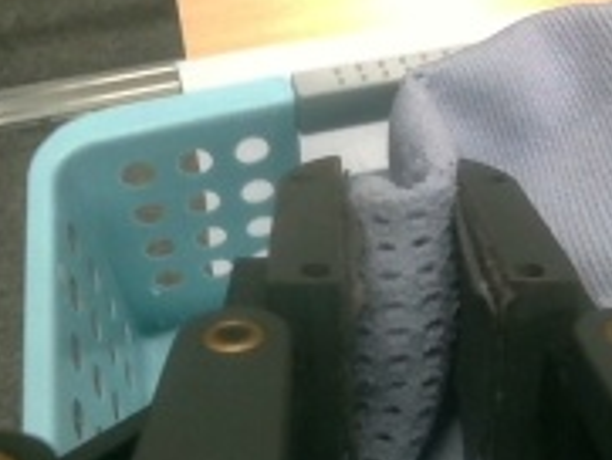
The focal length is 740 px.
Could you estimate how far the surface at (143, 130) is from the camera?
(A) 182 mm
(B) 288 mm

A

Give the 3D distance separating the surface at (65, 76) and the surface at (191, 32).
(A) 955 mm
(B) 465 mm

A

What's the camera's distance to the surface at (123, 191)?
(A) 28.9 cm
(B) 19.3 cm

B

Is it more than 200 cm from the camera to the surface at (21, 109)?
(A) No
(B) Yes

A

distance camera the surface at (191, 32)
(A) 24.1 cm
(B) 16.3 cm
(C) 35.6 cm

C

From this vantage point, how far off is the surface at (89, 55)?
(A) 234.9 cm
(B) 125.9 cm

B

